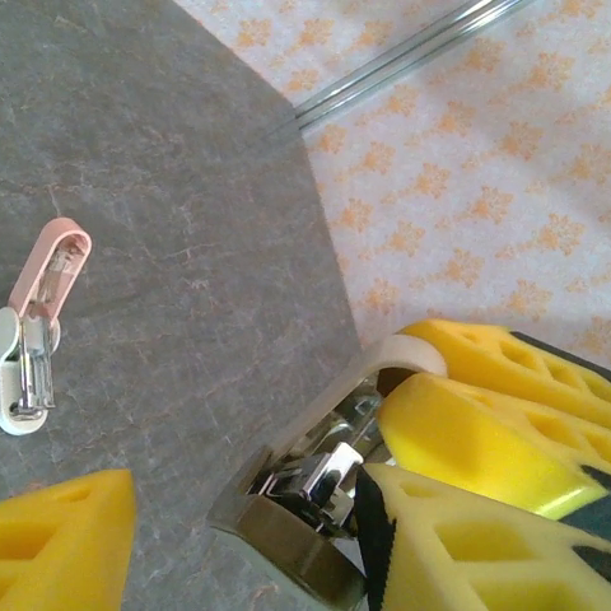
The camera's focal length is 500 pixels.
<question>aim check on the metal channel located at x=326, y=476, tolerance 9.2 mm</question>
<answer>no</answer>
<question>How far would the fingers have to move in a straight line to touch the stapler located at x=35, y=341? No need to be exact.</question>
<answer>207 mm</answer>
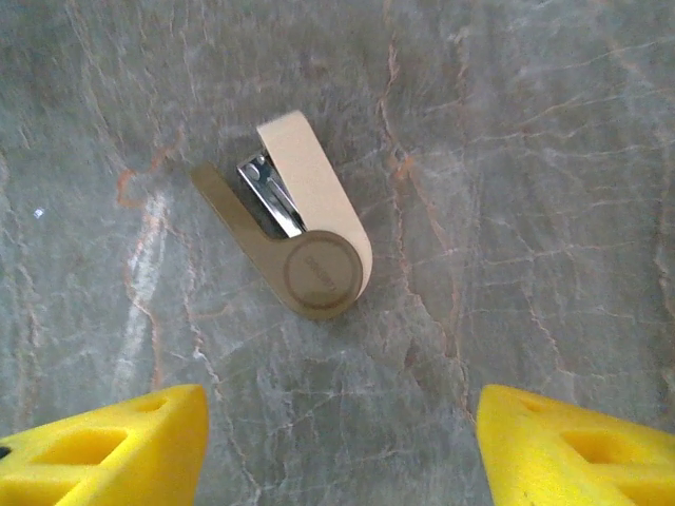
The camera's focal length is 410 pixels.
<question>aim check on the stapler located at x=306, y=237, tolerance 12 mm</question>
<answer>no</answer>
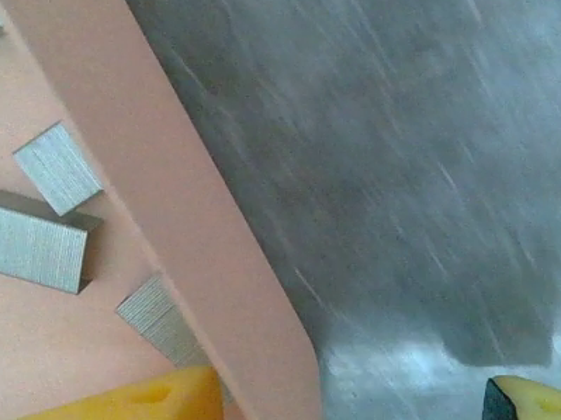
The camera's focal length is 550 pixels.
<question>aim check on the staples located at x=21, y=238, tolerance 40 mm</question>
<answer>no</answer>
